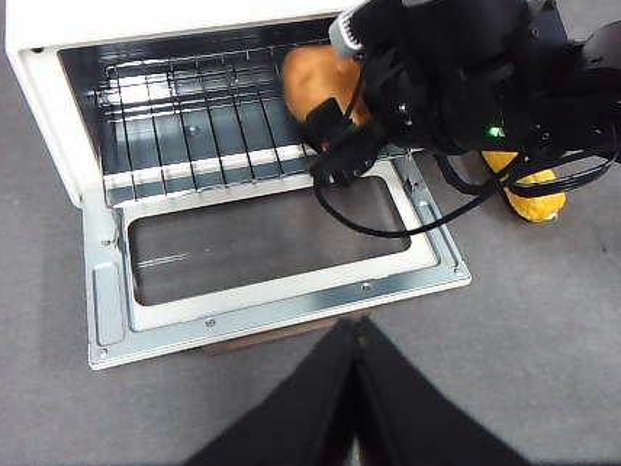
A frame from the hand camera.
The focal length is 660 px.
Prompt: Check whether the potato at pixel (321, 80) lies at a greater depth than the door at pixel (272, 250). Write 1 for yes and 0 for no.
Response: 0

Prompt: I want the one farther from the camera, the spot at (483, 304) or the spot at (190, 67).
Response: spot at (190, 67)

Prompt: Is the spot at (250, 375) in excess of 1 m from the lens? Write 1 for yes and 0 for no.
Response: 0

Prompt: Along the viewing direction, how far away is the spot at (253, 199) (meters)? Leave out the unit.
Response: 0.612

